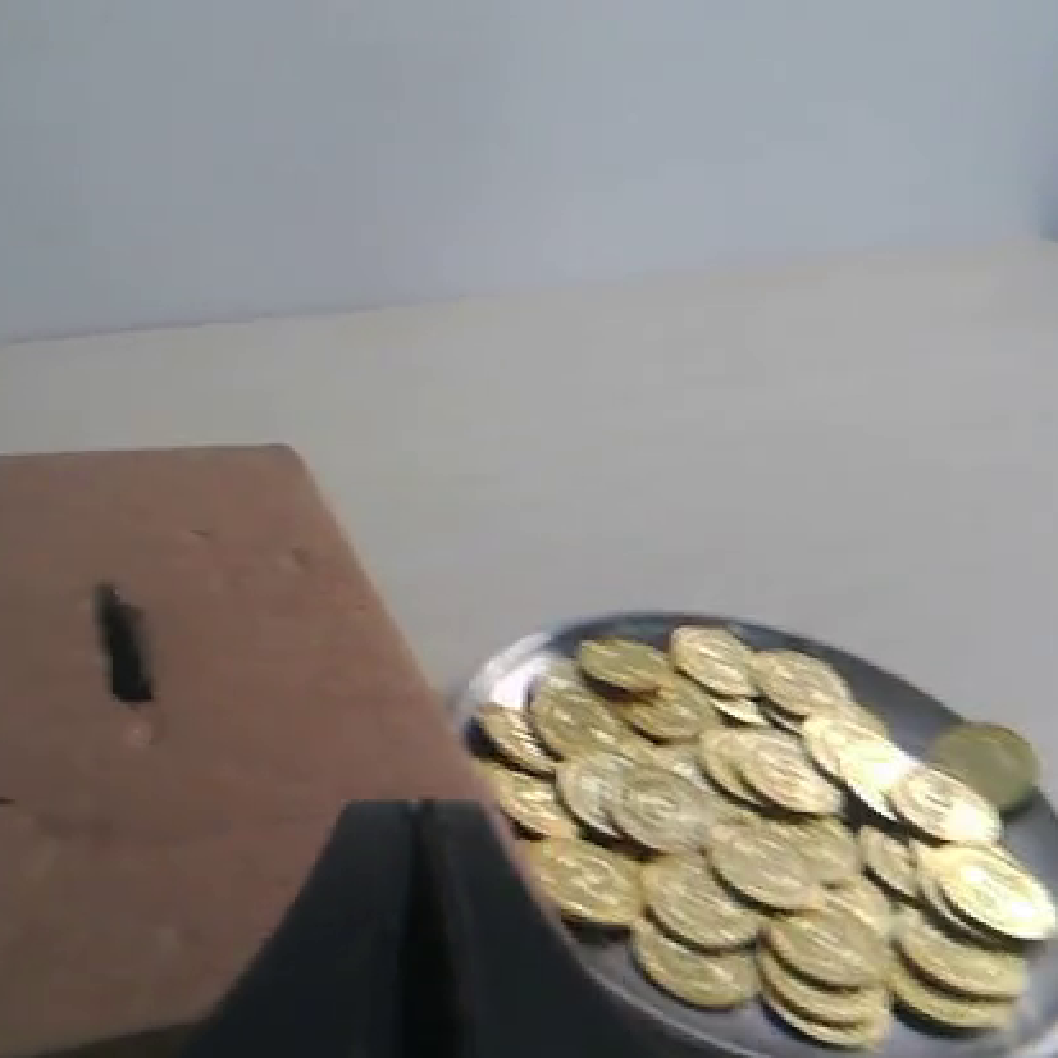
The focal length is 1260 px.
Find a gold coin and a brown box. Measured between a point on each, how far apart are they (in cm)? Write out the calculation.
Gold coin: pixel (705, 979), depth ≈ 35.2 cm
Brown box: pixel (34, 869), depth ≈ 22.4 cm
Difference across the image ≈ 16.1 cm
Depth difference = 35.2 − 22.4 = 12.8 cm
Distance = √(difference across the image² + depth difference²) = √(16.1² + 12.8²) = 20.6 cm
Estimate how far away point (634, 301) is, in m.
0.83
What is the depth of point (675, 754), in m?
0.43
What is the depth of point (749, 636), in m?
0.49
